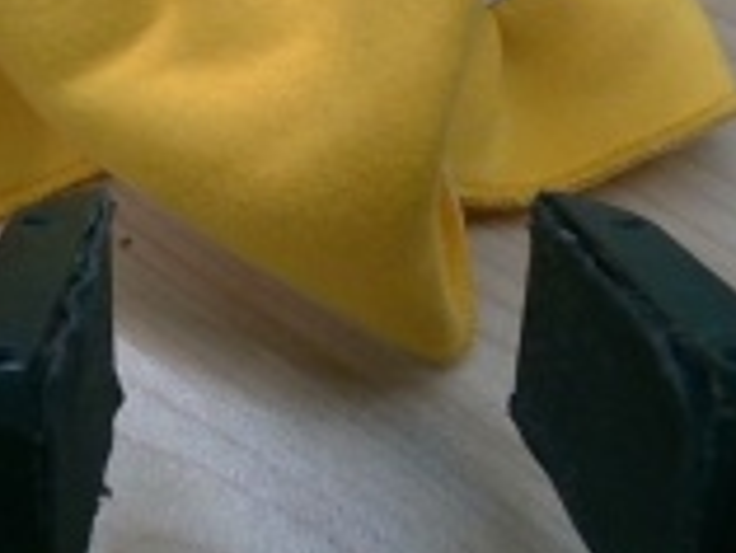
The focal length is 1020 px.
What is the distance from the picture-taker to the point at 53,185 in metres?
0.143

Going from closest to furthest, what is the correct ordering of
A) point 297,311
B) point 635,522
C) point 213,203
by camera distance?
point 635,522
point 213,203
point 297,311

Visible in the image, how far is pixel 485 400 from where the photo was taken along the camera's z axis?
0.133 metres

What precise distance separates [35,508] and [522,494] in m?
0.071

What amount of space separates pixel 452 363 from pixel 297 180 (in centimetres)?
4.1

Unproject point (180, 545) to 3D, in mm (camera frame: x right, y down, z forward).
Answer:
(-23, 32, 121)

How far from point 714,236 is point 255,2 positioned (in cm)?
7.6

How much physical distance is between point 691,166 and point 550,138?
0.87 inches

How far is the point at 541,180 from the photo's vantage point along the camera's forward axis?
0.472 feet

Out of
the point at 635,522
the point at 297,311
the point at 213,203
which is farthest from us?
the point at 297,311

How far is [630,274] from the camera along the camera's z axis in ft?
0.279

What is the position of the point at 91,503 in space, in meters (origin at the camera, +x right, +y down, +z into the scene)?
(-0.023, 0.019, 0.084)

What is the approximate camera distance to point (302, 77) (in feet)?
0.337

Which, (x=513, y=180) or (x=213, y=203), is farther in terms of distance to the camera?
(x=513, y=180)

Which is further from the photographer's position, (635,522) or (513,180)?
(513,180)

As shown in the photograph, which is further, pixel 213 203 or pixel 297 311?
pixel 297 311

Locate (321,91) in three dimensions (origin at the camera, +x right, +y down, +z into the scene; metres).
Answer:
(-0.005, -0.019, 0.102)

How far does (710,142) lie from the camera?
0.507 ft

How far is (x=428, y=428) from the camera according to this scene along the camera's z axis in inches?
5.14

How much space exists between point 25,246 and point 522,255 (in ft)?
0.253

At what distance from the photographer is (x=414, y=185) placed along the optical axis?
105 millimetres

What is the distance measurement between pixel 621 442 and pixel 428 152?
0.035 meters

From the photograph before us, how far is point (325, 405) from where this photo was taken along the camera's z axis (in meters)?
0.131
